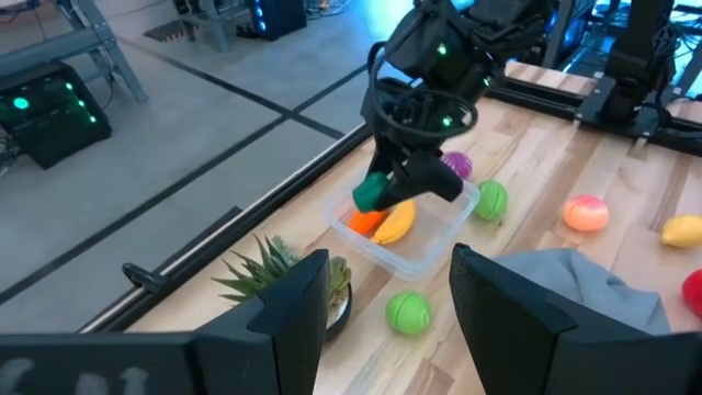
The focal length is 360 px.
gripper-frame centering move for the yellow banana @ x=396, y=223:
5 cm right / 15 cm down
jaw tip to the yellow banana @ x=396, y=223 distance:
40 cm
